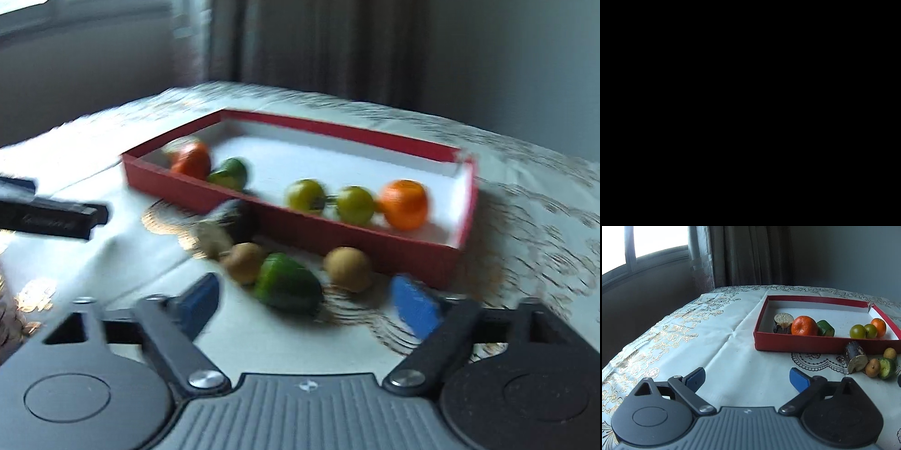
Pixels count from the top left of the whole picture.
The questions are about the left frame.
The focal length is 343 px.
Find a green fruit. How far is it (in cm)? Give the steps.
Pixel: (288, 281)
Endpoints: (258, 271), (322, 301)
Span in pixels = √((322 − 258)² + (301 − 271)²) = 71 px
Real span ≈ 4.0 cm
Depth = focal length × real span / span in pixels = 343 × 4.0 / 71 = 19.3 cm
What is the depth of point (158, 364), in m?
0.07
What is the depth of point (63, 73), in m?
0.74
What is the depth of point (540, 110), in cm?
88.4
